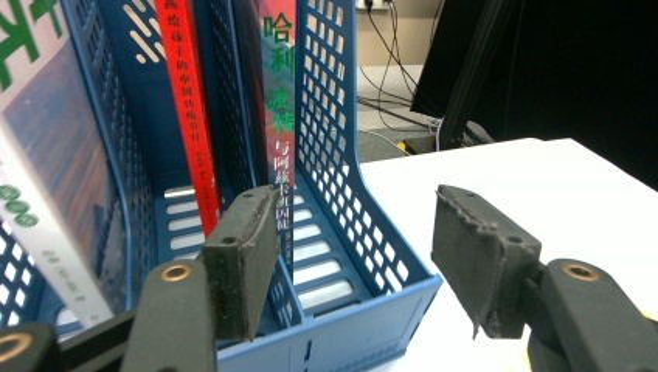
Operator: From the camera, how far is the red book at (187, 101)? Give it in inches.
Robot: 6.0 inches.
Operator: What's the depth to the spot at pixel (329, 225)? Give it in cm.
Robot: 34.3 centimetres.
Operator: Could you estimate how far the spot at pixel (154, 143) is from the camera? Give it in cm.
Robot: 33.9 centimetres.
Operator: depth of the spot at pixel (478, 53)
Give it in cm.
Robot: 133.3 centimetres.
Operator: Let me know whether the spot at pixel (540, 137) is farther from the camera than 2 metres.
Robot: No.
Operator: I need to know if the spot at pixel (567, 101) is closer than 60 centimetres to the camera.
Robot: No.
